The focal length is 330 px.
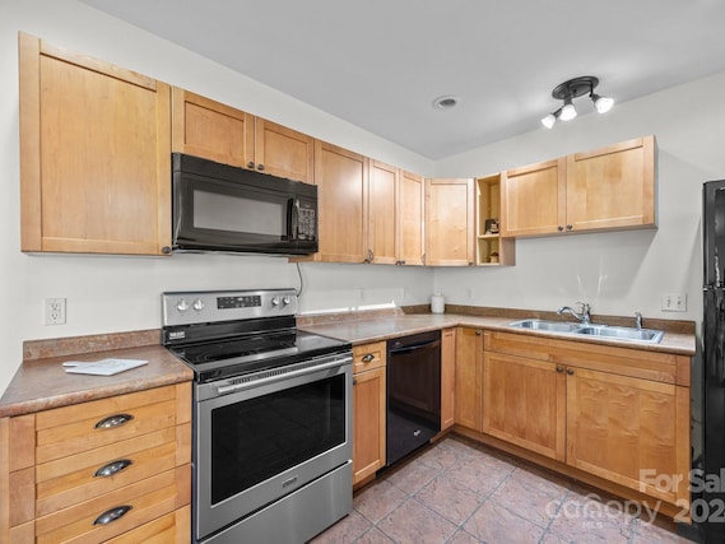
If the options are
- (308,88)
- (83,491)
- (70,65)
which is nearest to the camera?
(83,491)

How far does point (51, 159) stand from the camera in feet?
4.37

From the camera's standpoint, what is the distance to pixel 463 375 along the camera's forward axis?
2680 mm

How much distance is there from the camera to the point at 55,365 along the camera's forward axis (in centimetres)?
141

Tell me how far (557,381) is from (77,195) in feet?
9.19

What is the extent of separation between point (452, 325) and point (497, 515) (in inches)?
48.4

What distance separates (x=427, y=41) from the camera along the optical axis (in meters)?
1.82

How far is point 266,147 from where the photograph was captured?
196cm

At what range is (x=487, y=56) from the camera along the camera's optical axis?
6.34ft

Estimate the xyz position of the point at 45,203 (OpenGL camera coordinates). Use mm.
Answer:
(-1263, 274, -1324)

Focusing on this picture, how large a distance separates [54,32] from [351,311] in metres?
2.34

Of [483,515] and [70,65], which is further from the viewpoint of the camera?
[483,515]

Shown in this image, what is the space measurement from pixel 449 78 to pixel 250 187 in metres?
1.46

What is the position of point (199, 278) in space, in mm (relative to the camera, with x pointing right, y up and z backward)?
(-970, -37, -1976)

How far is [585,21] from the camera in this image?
1647 mm

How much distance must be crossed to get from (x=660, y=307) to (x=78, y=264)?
3.51 m

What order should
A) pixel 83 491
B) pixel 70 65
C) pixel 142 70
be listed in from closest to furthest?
pixel 83 491
pixel 70 65
pixel 142 70

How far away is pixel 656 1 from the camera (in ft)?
5.01

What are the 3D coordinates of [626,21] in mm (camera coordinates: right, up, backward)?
(1313, 1250, -1647)

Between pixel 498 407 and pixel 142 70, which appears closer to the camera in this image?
pixel 142 70

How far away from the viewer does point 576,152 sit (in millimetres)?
2669

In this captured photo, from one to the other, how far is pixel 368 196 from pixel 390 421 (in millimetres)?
1606
